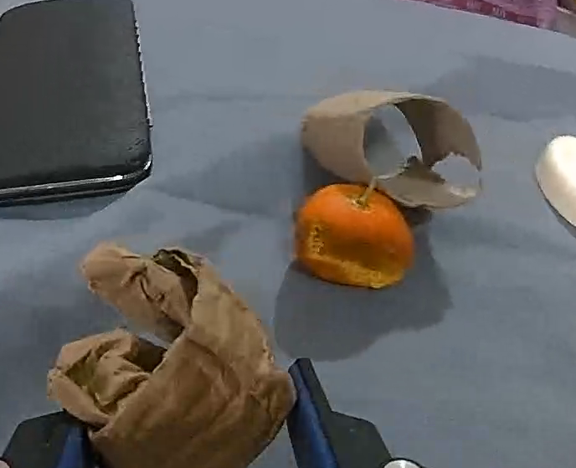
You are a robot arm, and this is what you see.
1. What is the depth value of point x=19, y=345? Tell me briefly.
It's about 0.138 m away.
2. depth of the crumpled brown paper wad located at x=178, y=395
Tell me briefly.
Looks like 0.094 m.
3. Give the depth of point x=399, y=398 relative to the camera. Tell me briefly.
Roughly 0.156 m from the viewpoint.
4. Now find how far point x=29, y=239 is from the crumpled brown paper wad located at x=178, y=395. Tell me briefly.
About 0.104 m.
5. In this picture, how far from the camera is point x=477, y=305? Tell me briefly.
0.187 m from the camera.
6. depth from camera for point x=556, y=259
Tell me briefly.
0.213 m from the camera.
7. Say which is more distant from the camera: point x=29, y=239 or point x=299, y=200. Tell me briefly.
Point x=299, y=200 lies farther out.
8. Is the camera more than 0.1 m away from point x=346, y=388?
yes
